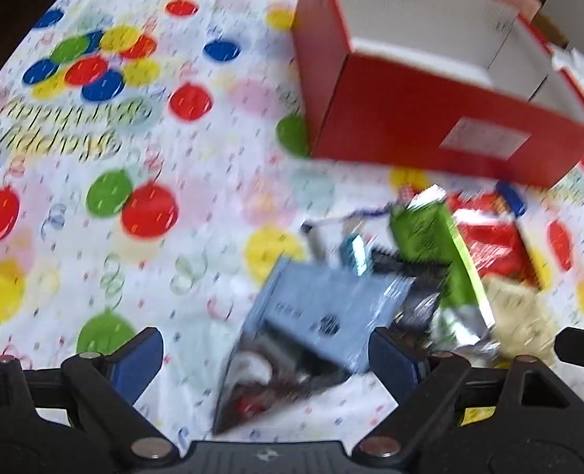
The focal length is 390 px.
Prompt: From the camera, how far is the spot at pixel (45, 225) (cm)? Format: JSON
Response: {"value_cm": 24.1}

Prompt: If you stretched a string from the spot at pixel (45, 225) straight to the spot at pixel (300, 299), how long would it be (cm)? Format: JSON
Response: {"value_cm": 18.9}

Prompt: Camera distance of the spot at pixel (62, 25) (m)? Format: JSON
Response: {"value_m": 0.360}

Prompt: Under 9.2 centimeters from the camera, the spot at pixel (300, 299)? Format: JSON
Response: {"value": false}

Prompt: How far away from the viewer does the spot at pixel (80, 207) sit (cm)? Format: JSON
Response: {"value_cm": 25.4}

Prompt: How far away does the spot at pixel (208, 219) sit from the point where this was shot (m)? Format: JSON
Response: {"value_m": 0.270}

